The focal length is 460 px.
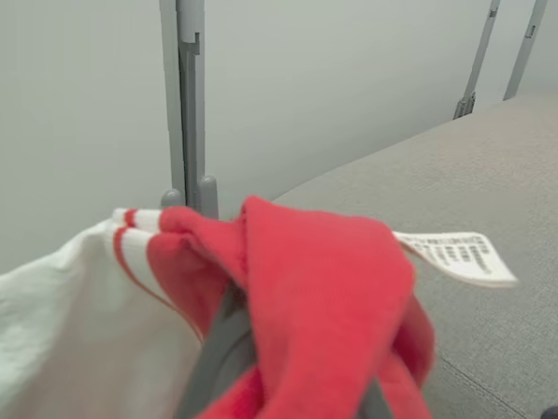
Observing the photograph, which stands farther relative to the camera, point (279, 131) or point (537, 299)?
point (279, 131)

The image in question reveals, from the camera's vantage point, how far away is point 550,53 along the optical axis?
1.290m

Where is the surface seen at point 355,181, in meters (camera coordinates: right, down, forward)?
(0.110, -0.039, 0.644)

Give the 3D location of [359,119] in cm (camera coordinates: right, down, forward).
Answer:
(20.6, -22.7, 114.7)

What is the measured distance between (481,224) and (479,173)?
143 millimetres

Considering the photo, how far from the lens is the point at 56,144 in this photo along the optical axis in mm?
634

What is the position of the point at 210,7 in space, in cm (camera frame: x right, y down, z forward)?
(-10.4, -31.3, 71.2)

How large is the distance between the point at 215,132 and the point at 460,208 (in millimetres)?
455

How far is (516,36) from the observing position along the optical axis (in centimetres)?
133.9

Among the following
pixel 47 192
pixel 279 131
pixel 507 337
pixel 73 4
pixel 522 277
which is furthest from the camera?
pixel 279 131

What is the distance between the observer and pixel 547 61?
1304 mm

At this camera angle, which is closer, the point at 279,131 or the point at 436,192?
the point at 436,192

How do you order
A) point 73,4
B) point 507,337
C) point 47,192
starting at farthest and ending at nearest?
point 47,192 > point 73,4 > point 507,337

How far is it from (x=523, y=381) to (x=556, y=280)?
136mm

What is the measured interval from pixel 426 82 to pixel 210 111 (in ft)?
2.512

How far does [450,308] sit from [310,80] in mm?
637

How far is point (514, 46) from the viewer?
53.26 inches

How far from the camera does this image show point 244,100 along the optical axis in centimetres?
84.8

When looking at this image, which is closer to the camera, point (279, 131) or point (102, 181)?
point (102, 181)

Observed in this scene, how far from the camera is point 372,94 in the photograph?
1.138 m

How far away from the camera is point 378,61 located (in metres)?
1.091

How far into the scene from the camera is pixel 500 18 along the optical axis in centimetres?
135.2

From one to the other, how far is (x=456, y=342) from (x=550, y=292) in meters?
0.122
